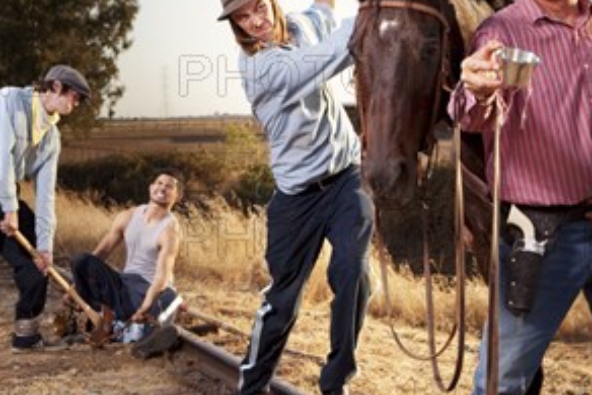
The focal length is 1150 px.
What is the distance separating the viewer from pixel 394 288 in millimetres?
12282

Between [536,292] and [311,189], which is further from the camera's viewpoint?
[311,189]

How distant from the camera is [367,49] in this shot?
4.60m

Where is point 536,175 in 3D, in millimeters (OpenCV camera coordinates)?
(877, -80, 4154)

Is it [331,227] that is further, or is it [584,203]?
[331,227]

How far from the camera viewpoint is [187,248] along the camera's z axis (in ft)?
51.2

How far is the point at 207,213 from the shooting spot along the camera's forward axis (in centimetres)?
1823

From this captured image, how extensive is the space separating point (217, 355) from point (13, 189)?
2128 mm

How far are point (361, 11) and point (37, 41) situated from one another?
33.4 meters

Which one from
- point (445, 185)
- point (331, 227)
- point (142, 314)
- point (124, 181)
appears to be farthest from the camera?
point (124, 181)

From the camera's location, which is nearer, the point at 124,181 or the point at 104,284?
the point at 104,284

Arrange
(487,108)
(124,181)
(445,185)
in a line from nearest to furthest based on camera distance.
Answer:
1. (487,108)
2. (445,185)
3. (124,181)

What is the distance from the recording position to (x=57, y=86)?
9.19 meters

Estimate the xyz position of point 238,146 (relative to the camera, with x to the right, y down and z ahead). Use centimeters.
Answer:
(-119, -106, 2397)

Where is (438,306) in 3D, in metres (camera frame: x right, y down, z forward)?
(1.49, 1.14, 12.00)

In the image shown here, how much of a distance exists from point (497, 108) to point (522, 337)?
90 cm

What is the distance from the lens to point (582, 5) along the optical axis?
4.35 meters

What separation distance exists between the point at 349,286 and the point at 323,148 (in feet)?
2.58

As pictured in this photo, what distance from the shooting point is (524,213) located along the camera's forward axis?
13.7 ft

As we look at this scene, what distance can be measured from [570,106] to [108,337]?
6.51 metres

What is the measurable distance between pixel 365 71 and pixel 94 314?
19.1 feet

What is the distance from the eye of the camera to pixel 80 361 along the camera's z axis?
9.37 metres

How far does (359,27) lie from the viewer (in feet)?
15.3
